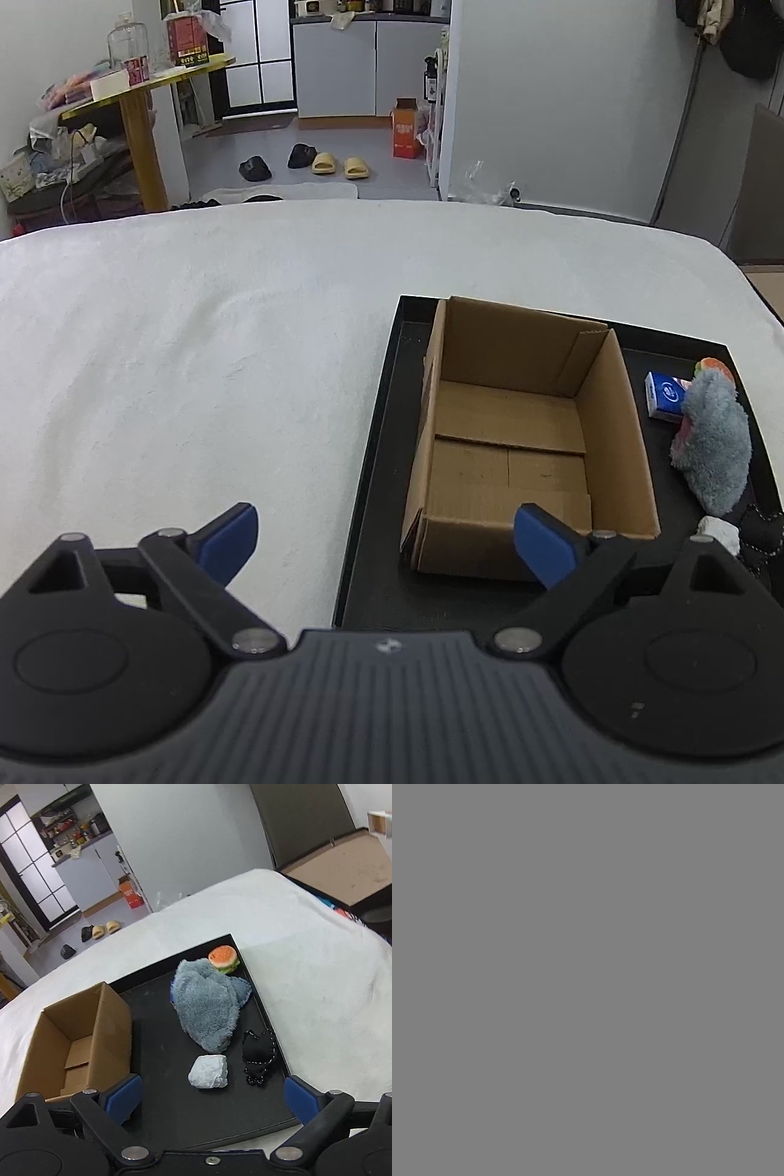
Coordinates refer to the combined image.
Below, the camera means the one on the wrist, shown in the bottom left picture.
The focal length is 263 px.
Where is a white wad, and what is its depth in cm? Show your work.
Pixel: (209, 1073)
Edges: (189, 1073), (227, 1070)
Size in the image = √((227 - 189)² + (1073 - 1070)²) = 38 px
True size ≈ 4.8 cm
Depth = focal length × true size / size in the image = 263 × 4.8 / 38 = 33.2 cm
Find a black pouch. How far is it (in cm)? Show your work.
Pixel: (258, 1054)
Edges: (259, 1035), (261, 1084)
Size in the image = √((261 - 259)² + (1084 - 1035)²) = 49 px
True size ≈ 5.9 cm
Depth = focal length × true size / size in the image = 263 × 5.9 / 49 = 31.7 cm
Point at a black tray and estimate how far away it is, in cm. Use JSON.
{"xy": [157, 1011], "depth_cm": 44.3}
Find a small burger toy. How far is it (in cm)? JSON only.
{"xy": [223, 959], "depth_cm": 42.4}
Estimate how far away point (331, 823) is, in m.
0.683
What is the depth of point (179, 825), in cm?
127.7
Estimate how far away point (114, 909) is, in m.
2.283
